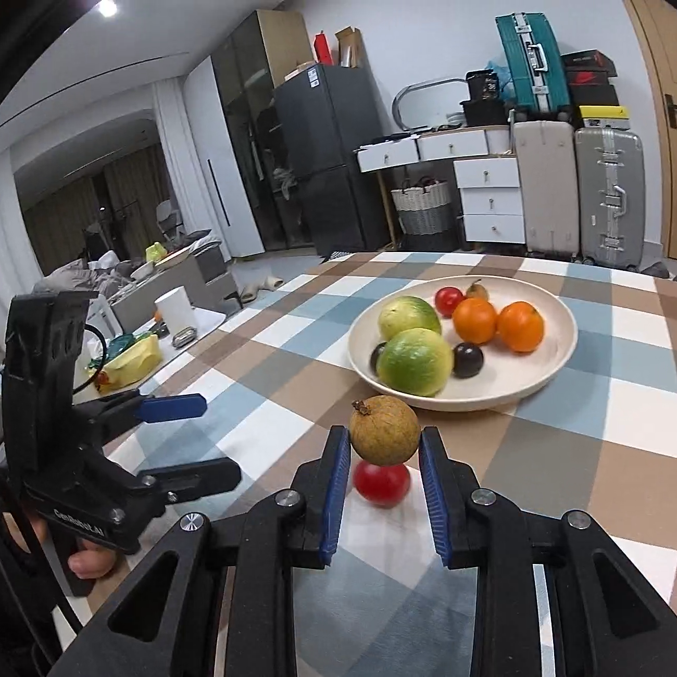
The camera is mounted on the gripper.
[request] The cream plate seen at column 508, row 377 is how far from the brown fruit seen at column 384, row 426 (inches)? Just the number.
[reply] 5.9
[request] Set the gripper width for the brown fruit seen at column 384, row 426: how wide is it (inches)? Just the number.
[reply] 1.0
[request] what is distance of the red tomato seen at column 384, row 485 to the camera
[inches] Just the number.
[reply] 6.1
